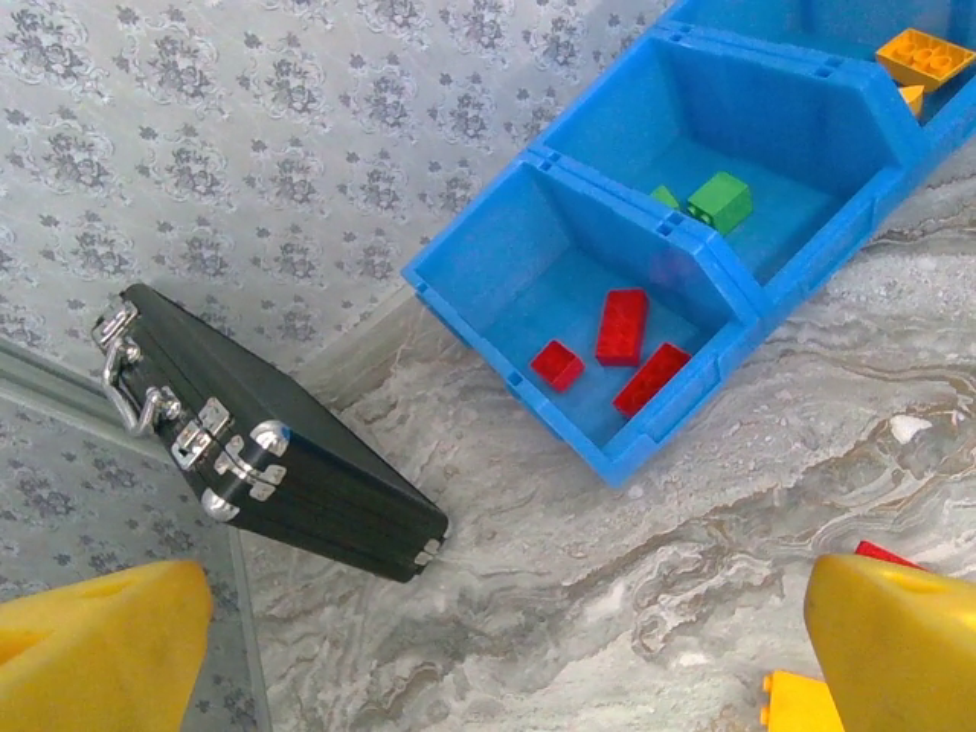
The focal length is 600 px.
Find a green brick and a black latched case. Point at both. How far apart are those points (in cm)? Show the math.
Green brick: pixel (720, 205), depth: about 48.4 cm
Black latched case: pixel (272, 465), depth: about 33.7 cm
Difference in the image plane: about 36.1 cm
Depth difference = 48.4 - 33.7 = 14.7 cm
Straight-line distance = sqrt(difference in the image plane^2 + depth difference^2) = sqrt(36.1^2 + 14.7^2) = 39.0 cm
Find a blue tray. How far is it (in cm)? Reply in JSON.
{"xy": [764, 92], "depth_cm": 44.9}
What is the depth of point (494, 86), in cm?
59.3
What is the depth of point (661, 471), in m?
0.440
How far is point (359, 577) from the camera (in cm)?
52.1
